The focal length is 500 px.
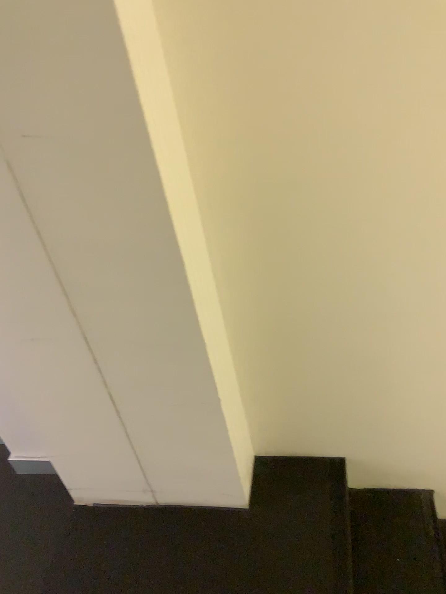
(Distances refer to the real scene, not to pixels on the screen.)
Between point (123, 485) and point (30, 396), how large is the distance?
16.5 inches

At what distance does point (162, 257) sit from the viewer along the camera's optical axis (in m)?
1.00

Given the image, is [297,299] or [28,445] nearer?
[297,299]

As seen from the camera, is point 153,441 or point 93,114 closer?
point 93,114

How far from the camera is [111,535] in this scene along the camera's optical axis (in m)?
1.50

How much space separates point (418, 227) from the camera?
1.09 m

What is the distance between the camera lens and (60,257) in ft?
3.41

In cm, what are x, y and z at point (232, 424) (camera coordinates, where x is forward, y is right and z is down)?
(139, 2, 36)

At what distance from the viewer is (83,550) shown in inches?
58.1

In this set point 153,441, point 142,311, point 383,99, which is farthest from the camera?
point 153,441

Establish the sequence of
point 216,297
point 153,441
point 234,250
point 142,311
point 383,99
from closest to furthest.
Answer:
point 383,99
point 142,311
point 234,250
point 216,297
point 153,441

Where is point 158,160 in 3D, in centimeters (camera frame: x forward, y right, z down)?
(89, -12, -24)

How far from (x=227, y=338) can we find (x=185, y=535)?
610 millimetres

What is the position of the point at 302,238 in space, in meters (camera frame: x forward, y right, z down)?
(1.15, 0.18, -0.13)

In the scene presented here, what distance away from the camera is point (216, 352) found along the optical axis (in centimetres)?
125

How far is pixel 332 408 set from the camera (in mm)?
1466

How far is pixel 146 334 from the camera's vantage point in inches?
44.7

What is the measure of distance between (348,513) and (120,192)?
125 centimetres

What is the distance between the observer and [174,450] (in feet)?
4.54

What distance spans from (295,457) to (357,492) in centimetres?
25

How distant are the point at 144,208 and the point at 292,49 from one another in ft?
1.33

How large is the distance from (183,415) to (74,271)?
1.58 feet

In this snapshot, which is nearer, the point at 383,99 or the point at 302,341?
the point at 383,99
